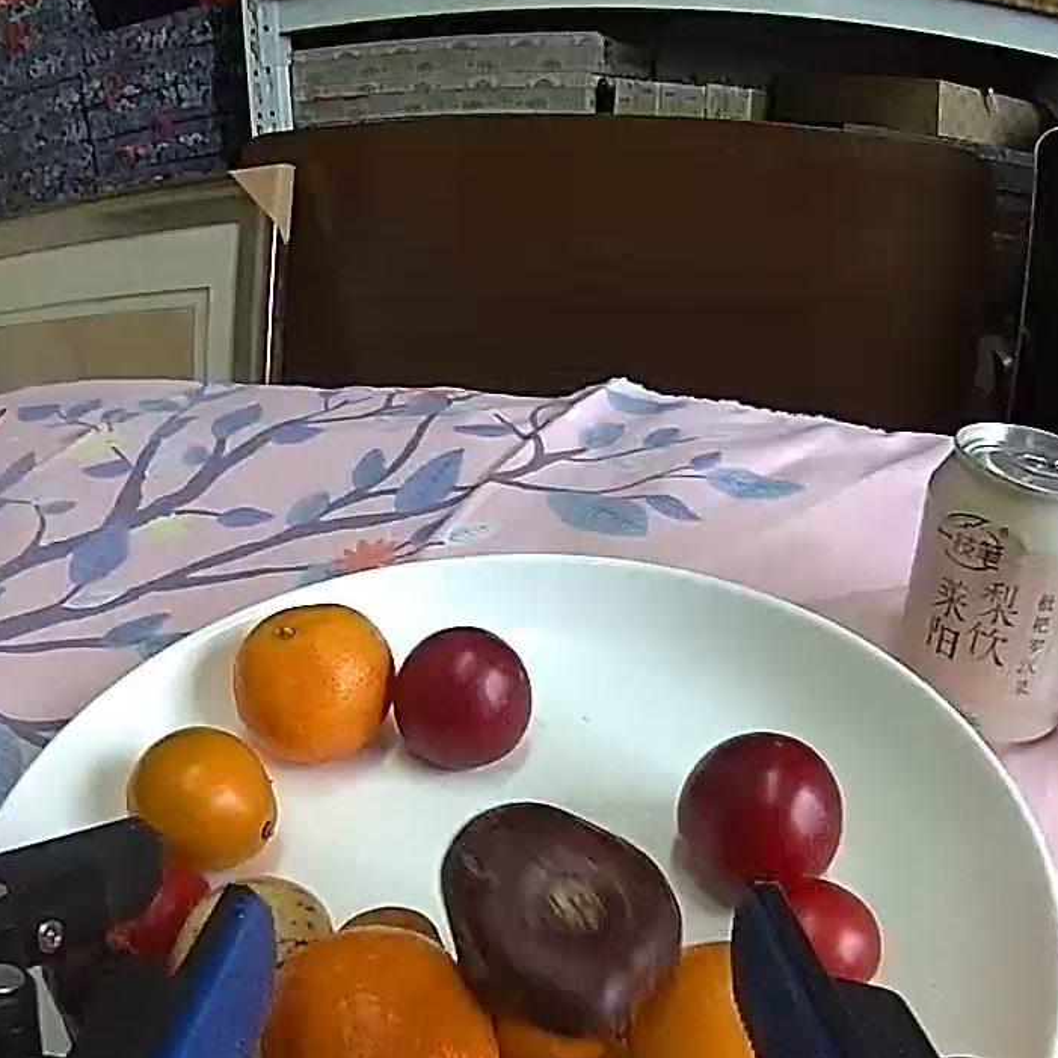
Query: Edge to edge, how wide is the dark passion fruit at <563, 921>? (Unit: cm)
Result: Best guess: 4.3 centimeters.
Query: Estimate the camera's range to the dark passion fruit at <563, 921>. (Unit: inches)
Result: Looks like 5.9 inches.
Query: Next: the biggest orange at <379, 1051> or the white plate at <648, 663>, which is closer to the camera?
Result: The biggest orange is closer.
